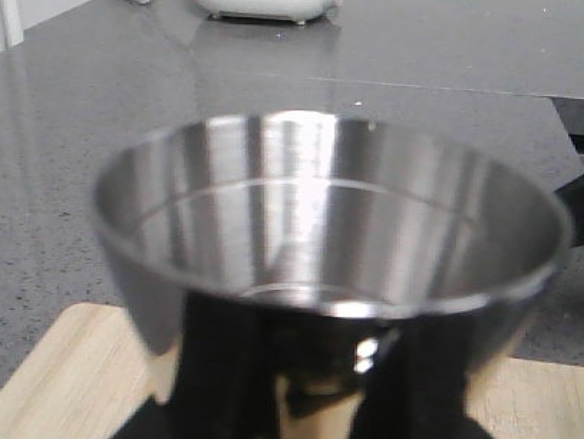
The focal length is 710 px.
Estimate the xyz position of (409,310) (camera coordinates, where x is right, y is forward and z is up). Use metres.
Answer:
(0.011, 0.064, -0.008)

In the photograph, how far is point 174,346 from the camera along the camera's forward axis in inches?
2.81

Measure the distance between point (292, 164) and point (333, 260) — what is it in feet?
0.07

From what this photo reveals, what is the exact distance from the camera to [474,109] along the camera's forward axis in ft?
2.21

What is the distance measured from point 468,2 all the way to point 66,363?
992mm

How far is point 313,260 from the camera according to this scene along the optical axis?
13.3 cm

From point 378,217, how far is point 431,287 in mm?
16

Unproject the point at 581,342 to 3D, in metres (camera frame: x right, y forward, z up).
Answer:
(0.147, 0.364, -0.062)

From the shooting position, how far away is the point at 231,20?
94.4 cm

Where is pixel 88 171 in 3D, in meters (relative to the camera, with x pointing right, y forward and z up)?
(-0.148, 0.518, 0.035)

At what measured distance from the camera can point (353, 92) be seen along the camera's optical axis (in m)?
0.71

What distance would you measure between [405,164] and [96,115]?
0.54 meters

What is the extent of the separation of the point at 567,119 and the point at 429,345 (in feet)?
2.37

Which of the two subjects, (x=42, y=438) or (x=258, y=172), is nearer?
(x=258, y=172)

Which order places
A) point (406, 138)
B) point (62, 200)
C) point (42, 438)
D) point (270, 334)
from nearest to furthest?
point (270, 334) → point (406, 138) → point (42, 438) → point (62, 200)

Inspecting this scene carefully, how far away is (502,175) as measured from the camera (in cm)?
11.2

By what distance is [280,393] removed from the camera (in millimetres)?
68

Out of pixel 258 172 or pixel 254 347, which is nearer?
pixel 254 347

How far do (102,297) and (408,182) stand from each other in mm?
289

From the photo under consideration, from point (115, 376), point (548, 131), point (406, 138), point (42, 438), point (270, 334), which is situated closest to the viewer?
point (270, 334)

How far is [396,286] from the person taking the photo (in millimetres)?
129

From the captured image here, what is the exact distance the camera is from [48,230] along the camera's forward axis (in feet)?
1.45
